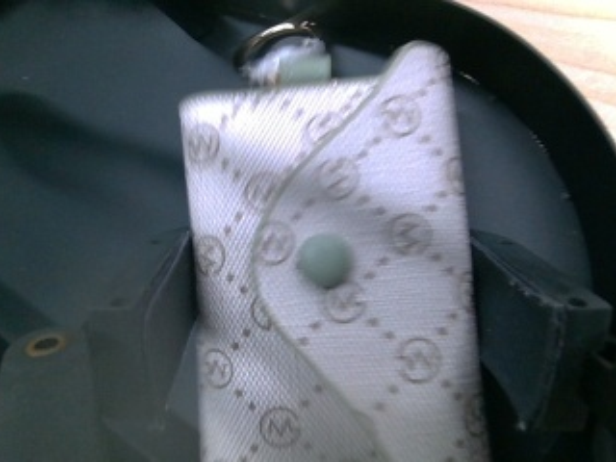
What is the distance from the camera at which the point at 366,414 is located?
0.269 feet

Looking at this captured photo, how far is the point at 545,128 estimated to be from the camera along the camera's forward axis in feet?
0.33

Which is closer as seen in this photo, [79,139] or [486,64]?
[486,64]

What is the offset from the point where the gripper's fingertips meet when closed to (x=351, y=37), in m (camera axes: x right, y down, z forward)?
(0.009, -0.063, 0.010)

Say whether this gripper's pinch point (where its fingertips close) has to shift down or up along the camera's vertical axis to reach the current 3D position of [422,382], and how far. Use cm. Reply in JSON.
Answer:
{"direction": "down", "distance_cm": 2.3}

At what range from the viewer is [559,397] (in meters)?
0.07

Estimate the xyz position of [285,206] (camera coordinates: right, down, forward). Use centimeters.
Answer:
(-0.4, -0.5, 8.3)

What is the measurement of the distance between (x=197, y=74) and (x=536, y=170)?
0.11 metres

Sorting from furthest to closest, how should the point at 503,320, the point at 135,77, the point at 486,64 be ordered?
the point at 135,77 > the point at 486,64 > the point at 503,320

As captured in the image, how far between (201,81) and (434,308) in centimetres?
10.9

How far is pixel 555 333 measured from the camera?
0.222 feet

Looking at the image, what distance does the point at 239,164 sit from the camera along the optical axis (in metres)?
0.08

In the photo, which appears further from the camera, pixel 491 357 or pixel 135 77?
pixel 135 77

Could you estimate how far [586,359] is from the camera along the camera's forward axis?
68mm

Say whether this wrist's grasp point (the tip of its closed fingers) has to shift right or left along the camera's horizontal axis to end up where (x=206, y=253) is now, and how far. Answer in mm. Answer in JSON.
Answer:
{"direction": "left", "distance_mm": 24}

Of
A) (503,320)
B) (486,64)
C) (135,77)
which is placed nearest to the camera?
(503,320)

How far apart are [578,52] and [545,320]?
0.264 ft

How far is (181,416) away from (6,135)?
0.14 metres

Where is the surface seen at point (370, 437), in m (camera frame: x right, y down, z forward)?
(0.012, 0.040, 0.082)

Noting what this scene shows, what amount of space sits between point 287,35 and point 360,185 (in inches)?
2.27

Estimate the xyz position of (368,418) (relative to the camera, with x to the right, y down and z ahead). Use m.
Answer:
(0.012, 0.037, 0.082)

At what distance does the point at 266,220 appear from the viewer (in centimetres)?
8.4

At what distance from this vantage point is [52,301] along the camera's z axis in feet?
0.51

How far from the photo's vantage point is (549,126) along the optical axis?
98 millimetres

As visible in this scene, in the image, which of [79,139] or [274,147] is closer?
[274,147]

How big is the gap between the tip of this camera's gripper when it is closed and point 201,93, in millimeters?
73

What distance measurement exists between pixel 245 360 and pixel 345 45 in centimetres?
9.1
